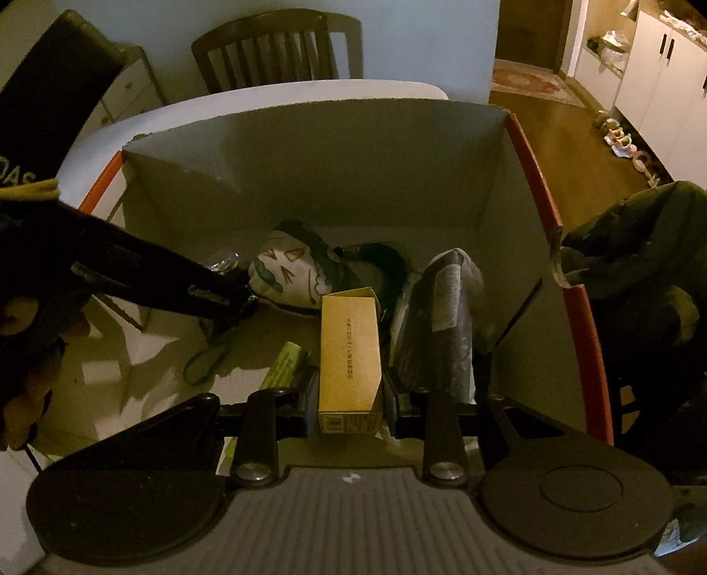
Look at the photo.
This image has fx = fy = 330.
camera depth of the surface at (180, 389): 198 millimetres
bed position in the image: no bed in view
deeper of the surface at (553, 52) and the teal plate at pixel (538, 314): not in the image
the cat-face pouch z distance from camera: 188 millimetres
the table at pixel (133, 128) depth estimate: 423 millimetres
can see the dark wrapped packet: yep
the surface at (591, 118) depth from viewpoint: 1528 millimetres
